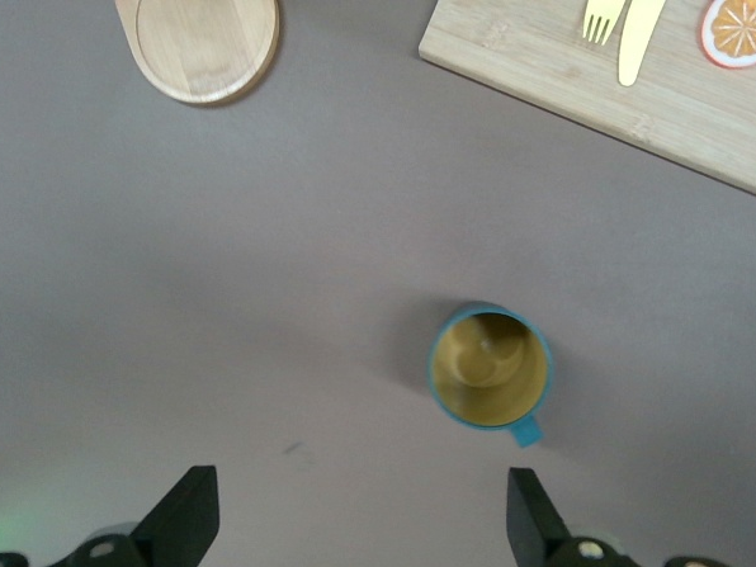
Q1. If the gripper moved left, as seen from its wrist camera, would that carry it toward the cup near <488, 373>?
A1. no

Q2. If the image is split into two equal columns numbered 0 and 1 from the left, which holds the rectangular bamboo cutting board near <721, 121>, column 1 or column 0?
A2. column 1

